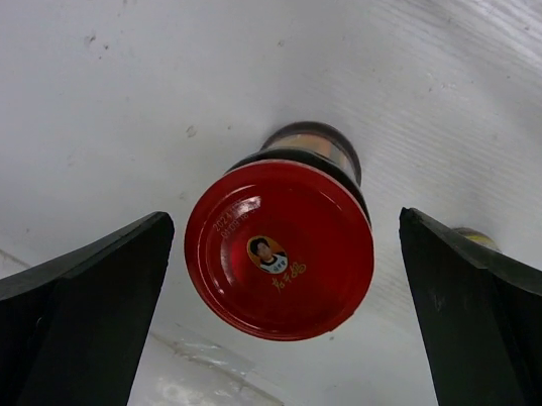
how much do we shift the wrist sideways to center the fingers on the upright red-lidded dark jar at column 278, row 260
Report lengths in cm. Use a full sentence. Answer: Compared with the fingertips, the upright red-lidded dark jar at column 278, row 260 sits off to the side by 0.2 centimeters to the left.
